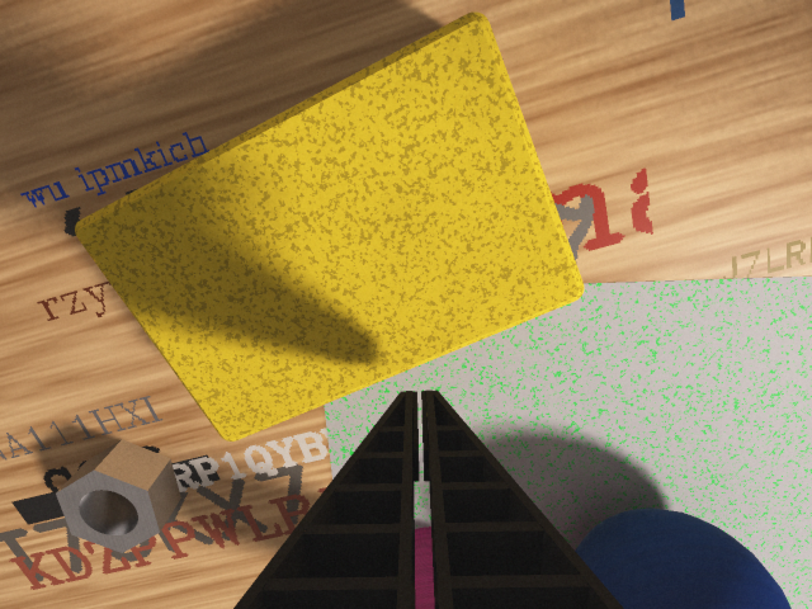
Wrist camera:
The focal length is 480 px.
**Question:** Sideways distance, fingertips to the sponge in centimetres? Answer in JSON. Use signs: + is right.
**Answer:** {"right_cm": -2}

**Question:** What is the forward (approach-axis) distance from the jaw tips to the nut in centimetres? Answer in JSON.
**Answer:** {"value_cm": 4}

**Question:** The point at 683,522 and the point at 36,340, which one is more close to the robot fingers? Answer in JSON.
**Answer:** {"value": "point at 683,522"}

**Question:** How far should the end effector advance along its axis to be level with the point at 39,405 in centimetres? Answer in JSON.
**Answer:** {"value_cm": 5}

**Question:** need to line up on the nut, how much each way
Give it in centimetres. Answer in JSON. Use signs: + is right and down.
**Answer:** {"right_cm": -11, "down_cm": 7}

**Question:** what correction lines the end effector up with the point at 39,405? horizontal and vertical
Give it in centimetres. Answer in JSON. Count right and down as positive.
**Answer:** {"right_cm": -13, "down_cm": 3}

